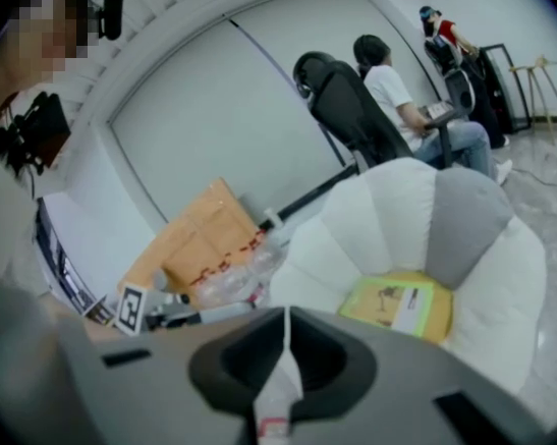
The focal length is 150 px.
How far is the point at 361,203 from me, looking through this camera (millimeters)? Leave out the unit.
503

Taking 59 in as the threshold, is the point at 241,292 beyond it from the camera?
No.

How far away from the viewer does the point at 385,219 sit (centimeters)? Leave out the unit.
44.6

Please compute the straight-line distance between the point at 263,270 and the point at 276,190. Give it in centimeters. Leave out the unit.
70.3

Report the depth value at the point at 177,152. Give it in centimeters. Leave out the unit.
124.6

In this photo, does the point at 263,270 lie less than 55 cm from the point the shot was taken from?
No.

